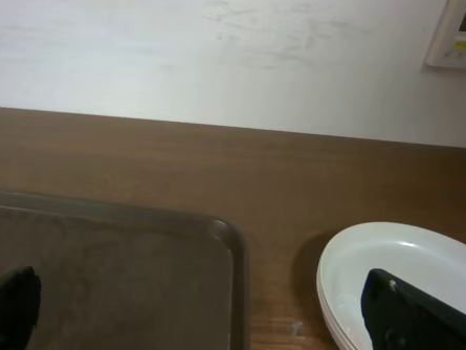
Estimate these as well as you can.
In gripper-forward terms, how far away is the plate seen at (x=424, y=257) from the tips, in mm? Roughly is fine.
About 199 millimetres

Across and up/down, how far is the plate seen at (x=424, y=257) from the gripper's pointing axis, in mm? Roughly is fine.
226 millimetres to the right, 159 millimetres down

